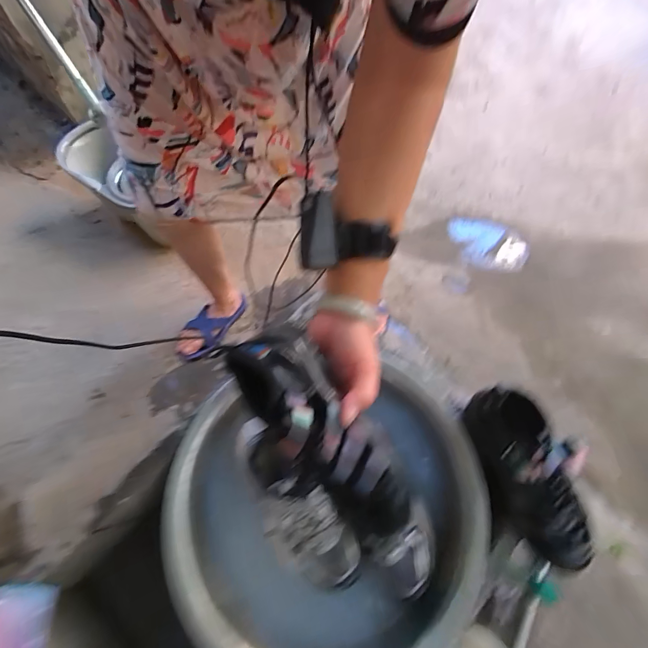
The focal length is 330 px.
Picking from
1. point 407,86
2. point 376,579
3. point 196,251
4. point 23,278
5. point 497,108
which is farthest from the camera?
point 497,108

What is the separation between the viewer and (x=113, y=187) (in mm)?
1027

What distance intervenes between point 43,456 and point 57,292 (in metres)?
0.608

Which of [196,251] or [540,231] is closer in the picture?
[196,251]

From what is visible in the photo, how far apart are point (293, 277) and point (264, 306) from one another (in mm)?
141

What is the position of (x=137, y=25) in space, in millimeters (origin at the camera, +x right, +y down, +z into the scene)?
(-223, -357, 398)

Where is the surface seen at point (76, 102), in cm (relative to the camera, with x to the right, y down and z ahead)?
(-98.3, -88.1, 132.2)

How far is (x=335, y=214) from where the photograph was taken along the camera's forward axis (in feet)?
1.031

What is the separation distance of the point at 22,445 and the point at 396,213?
1058mm

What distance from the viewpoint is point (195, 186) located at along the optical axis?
0.578 m

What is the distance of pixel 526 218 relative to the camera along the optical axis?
1364 millimetres

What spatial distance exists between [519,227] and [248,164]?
3.886 ft

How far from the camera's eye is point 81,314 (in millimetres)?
1179

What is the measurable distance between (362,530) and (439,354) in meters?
0.881

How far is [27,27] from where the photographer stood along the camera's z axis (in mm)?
1108

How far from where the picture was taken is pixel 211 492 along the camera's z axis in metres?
0.444

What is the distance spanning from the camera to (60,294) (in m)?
1.182

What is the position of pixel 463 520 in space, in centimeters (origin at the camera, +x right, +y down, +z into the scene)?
(18.0, 25.4, 43.0)

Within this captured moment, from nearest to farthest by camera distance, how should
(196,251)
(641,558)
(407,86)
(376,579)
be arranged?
(407,86) < (376,579) < (196,251) < (641,558)

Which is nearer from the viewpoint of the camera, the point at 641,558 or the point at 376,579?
the point at 376,579

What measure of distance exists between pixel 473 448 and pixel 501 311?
0.816 meters

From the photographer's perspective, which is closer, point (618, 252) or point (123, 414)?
point (123, 414)

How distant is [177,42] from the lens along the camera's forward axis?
16.08 inches
